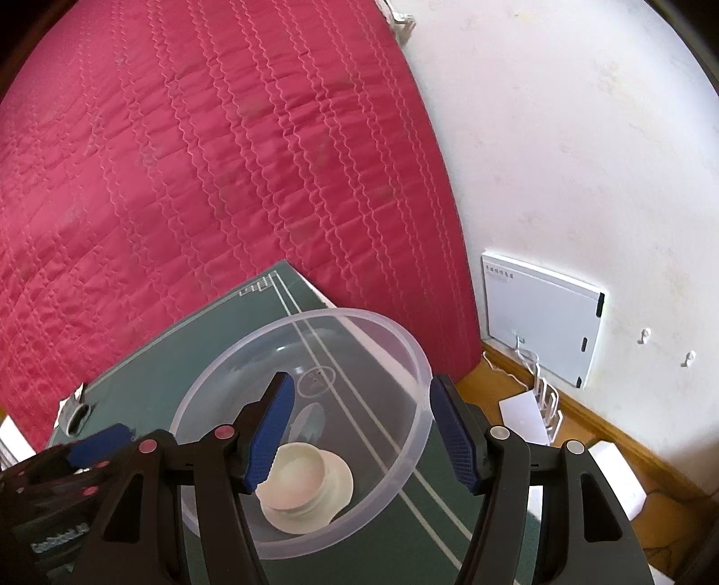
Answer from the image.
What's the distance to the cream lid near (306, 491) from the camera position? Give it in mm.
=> 129
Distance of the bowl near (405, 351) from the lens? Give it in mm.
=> 202
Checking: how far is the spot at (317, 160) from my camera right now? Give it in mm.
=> 548
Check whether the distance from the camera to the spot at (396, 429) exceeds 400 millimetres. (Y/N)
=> N.
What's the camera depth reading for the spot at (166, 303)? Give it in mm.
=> 500
